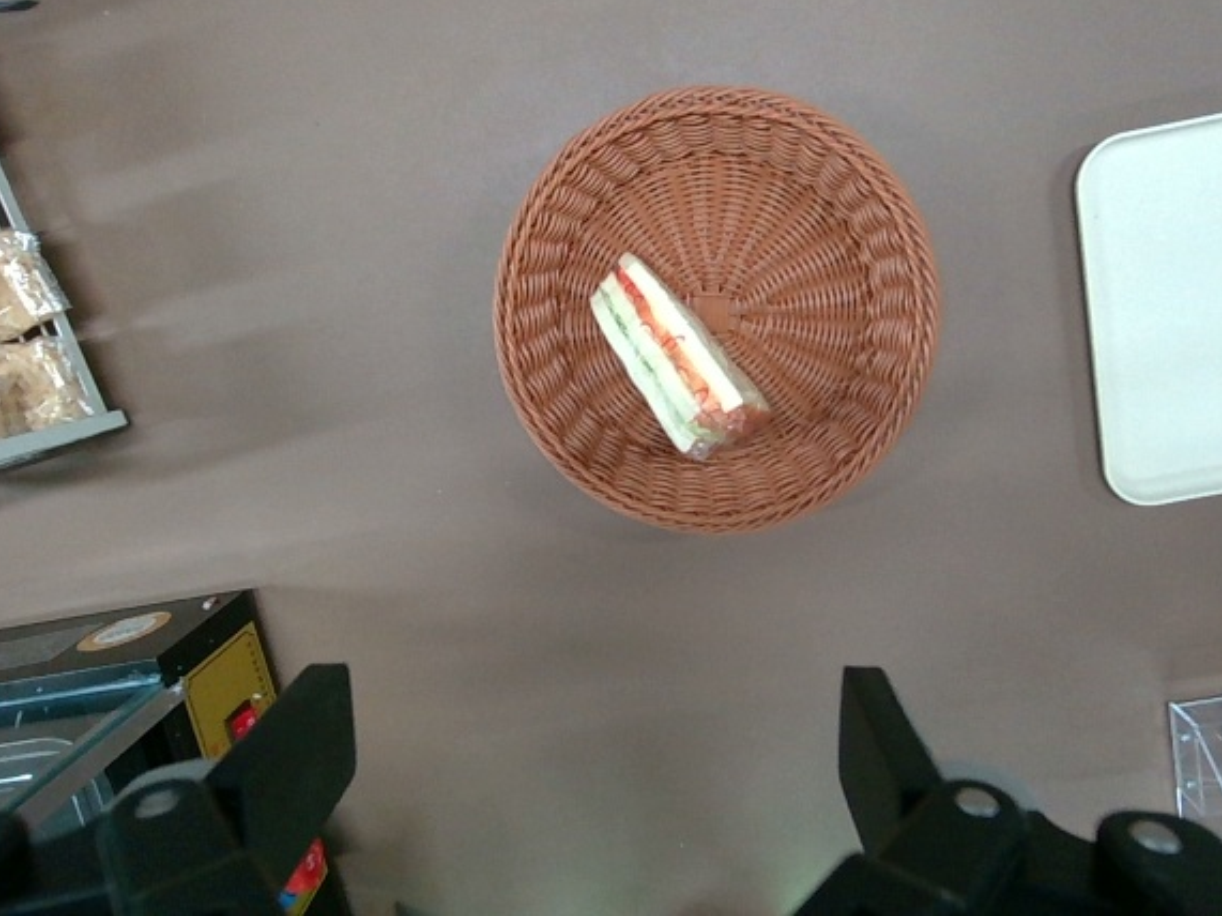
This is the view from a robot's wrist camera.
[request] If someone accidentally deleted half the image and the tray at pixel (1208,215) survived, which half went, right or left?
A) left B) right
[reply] A
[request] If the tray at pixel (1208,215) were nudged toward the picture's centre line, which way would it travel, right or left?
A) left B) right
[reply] A
